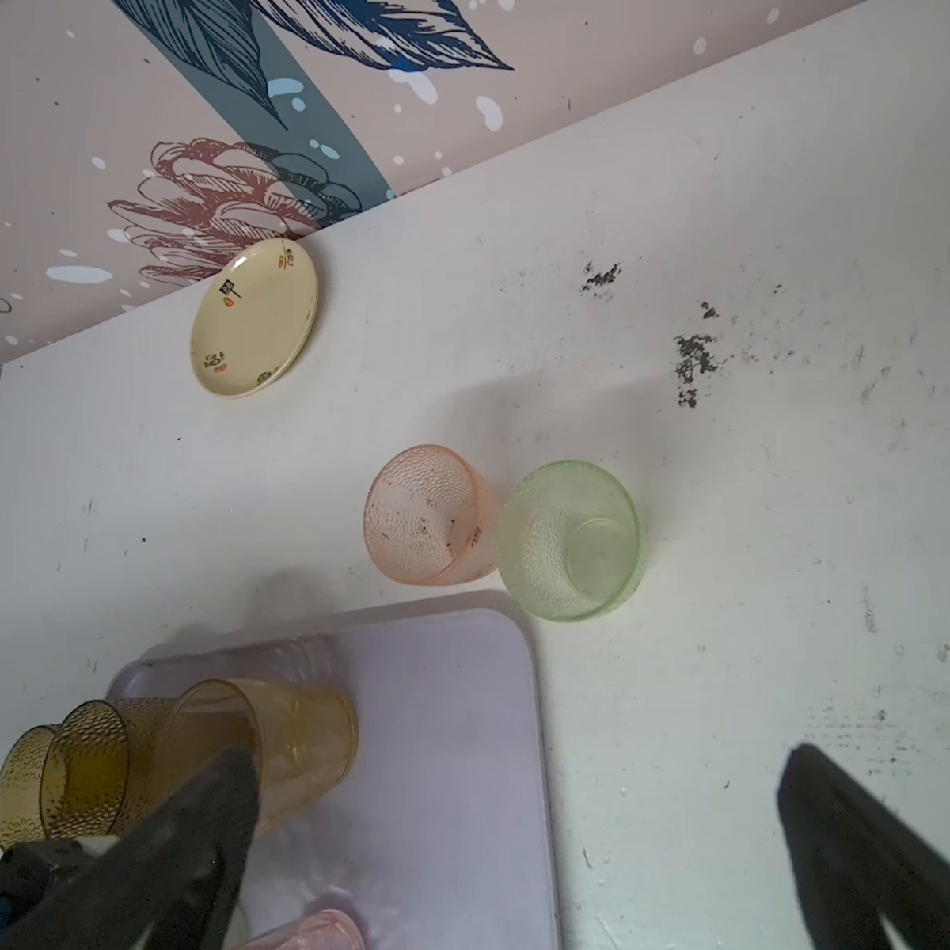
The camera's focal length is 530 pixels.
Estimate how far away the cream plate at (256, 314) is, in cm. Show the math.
Real size ≈ 15.0 cm
Edges: (217, 394), (293, 242)
Size in the image = √((293 - 217)² + (394 - 242)²) = 170 px
Depth = focal length × real size / size in the image = 530 × 15.0 / 170 = 46.8 cm
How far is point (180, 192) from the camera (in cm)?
49.1
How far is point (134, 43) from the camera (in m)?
0.38
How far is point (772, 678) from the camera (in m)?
0.28
